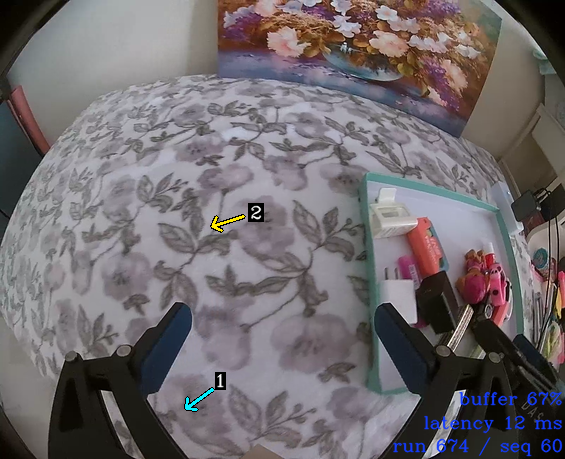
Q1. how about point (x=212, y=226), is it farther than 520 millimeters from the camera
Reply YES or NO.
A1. NO

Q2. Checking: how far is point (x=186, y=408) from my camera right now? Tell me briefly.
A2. The camera is 145 millimeters from point (x=186, y=408).

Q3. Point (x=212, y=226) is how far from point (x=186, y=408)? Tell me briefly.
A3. 191 millimeters or so.

